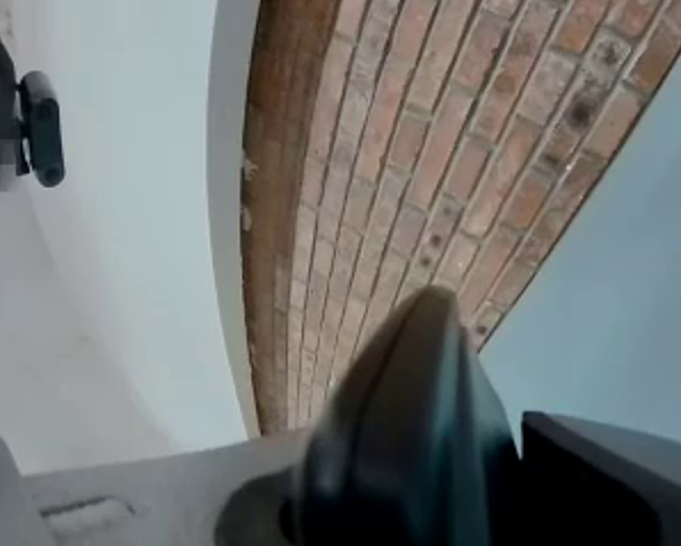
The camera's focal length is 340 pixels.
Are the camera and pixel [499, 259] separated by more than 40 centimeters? yes
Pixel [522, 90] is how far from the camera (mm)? 401 millimeters
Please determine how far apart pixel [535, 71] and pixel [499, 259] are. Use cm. 32.8 centimeters
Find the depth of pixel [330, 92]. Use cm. 58.1 centimeters
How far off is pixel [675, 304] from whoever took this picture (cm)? 17.2 centimeters
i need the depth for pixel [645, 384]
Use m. 0.179 meters
